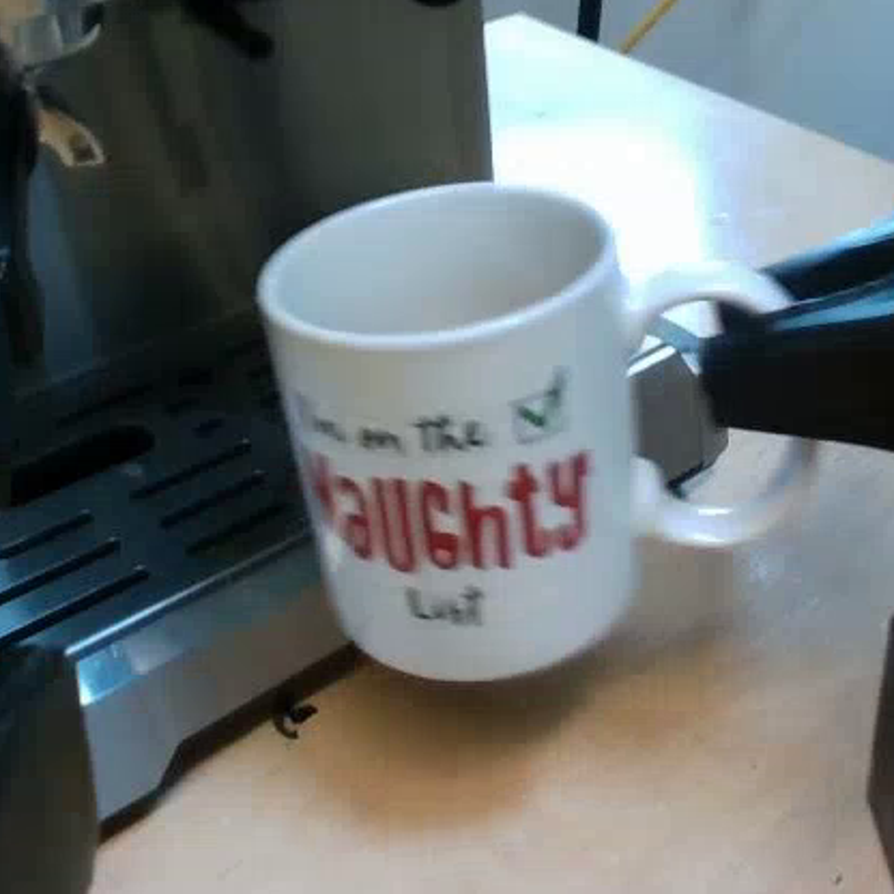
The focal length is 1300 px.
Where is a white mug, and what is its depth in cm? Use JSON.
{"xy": [445, 422], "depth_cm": 26.4}
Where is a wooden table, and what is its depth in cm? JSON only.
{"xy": [725, 744], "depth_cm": 38.8}
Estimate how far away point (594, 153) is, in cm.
71.2
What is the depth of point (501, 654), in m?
0.300
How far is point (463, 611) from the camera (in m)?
0.294
